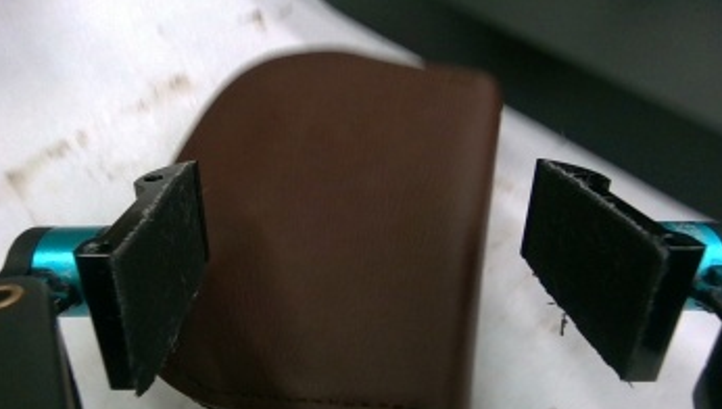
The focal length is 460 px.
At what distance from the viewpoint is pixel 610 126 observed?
147mm

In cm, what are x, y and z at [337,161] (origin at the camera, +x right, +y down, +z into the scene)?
(-0.7, -1.1, 11.9)

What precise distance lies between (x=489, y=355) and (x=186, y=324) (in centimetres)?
7.7

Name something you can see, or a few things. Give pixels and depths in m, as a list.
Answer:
- pouch (347, 224): 0.108 m

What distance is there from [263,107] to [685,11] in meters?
0.185

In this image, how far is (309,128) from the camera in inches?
4.96

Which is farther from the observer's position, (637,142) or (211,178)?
(637,142)

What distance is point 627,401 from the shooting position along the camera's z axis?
11.3cm

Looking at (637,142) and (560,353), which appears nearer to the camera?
(560,353)

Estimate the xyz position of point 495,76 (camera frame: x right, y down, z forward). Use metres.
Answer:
(0.047, -0.045, 0.165)

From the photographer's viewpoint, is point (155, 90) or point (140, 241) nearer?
point (140, 241)

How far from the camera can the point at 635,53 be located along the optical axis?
0.186 metres

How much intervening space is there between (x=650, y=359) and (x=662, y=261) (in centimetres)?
1.7

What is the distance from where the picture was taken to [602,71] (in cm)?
14.0

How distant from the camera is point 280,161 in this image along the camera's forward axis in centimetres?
12.0

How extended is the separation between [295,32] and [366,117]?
0.092 meters

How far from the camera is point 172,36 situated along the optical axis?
0.198 meters

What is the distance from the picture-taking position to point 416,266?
10.1cm
